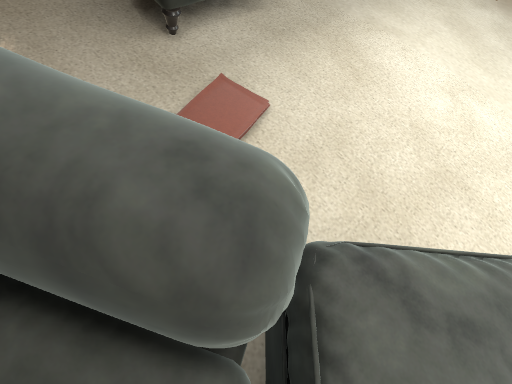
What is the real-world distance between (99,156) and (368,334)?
15.19 inches

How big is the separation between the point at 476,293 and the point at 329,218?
1.868 feet

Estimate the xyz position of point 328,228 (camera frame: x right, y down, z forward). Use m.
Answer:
(0.254, 0.128, 0.975)

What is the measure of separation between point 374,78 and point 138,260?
5.236 ft

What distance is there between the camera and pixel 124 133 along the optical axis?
0.770 ft

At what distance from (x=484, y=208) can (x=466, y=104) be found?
2.251 feet

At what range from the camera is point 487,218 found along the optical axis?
3.790ft

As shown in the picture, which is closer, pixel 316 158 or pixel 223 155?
pixel 223 155

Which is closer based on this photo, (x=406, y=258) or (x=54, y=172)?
(x=54, y=172)

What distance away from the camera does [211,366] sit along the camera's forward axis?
347 millimetres

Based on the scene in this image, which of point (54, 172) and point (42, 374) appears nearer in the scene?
point (54, 172)

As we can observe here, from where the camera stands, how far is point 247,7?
1550 mm

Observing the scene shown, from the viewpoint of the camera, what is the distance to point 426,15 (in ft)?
6.51

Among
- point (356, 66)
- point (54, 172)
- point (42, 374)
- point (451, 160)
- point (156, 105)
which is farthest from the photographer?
point (356, 66)

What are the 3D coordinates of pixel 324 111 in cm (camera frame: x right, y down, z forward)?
(31.2, -36.6, 126.6)

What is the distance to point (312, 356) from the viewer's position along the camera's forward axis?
36.7 centimetres

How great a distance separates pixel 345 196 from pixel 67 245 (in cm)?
98.0

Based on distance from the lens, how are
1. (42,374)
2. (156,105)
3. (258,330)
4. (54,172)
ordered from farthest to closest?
(156,105) → (42,374) → (258,330) → (54,172)

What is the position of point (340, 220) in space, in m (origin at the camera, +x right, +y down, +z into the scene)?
(0.304, 0.103, 1.001)

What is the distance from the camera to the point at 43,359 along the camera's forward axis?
0.987 feet

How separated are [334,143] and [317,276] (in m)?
0.88

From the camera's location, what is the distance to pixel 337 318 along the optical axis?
14.86 inches

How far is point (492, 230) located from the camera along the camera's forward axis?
3.704ft
